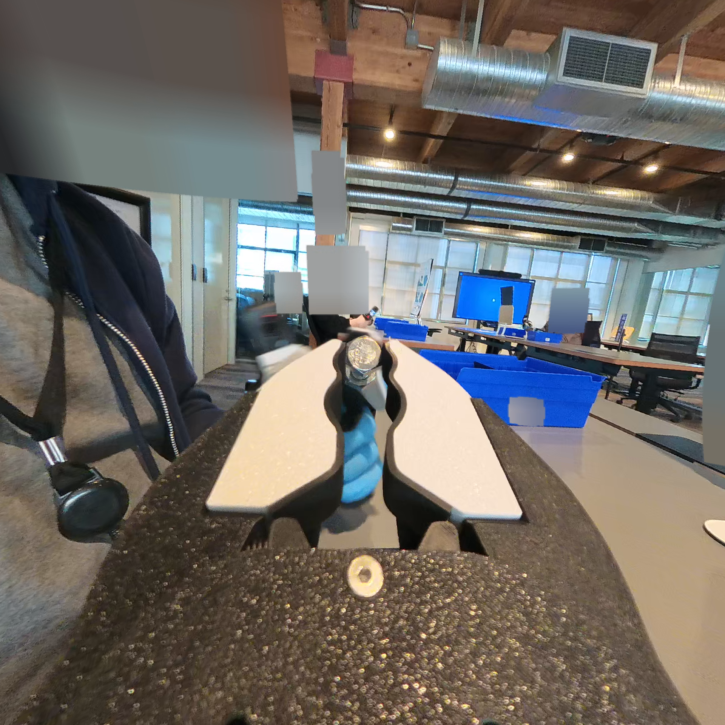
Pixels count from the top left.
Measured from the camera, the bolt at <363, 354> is 13.4 cm away.
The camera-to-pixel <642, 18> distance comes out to 242.9 cm.
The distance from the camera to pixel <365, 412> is 25.8 cm.
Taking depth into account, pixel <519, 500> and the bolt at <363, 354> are 8.3 cm apart.
